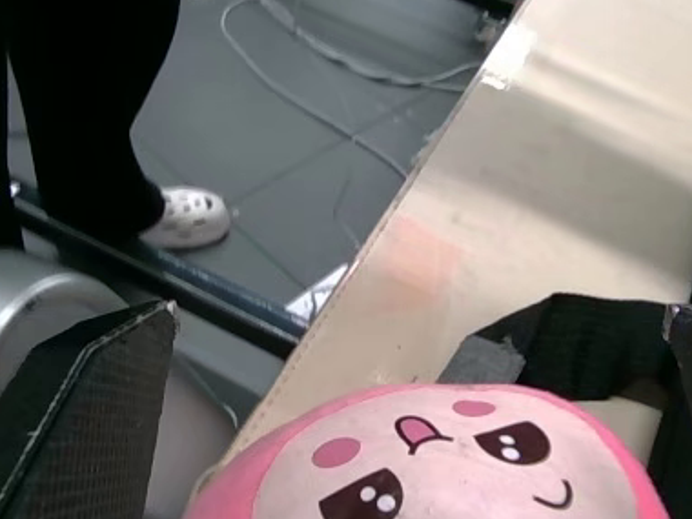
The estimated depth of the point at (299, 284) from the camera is 97.1cm.
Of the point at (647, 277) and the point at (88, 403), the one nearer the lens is the point at (88, 403).
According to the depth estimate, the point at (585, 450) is 13.9cm from the camera.
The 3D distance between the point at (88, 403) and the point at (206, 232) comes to 90.1cm.
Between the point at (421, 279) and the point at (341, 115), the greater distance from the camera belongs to the point at (341, 115).
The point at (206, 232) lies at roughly 95.9cm from the camera.
